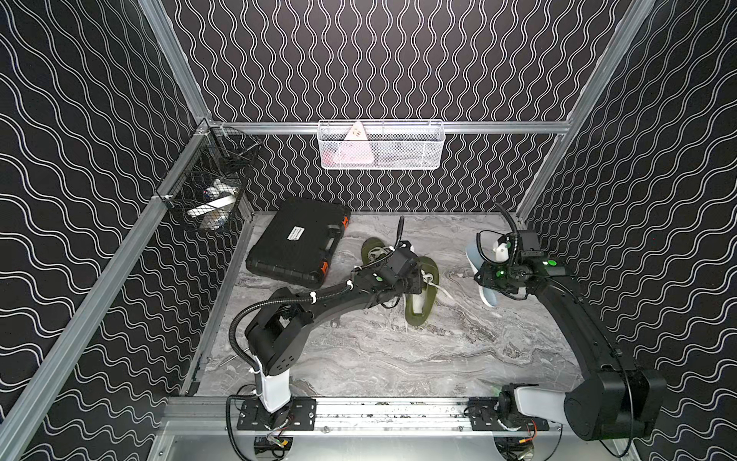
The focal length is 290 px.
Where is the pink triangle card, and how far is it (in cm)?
(355, 148), 91.3 cm
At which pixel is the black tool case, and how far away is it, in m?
(295, 239), 1.048 m
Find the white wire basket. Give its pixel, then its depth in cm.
(400, 149), 96.6 cm
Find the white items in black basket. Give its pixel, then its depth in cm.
(219, 199), 76.2 cm
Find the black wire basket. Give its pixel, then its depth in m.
(206, 188), 0.858 m
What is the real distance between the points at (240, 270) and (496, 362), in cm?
91.3
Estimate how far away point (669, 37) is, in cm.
64.9
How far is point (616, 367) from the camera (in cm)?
41.3
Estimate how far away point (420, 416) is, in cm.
77.2
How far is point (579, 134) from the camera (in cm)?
93.5
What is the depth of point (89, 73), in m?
0.550
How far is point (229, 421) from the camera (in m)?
0.715
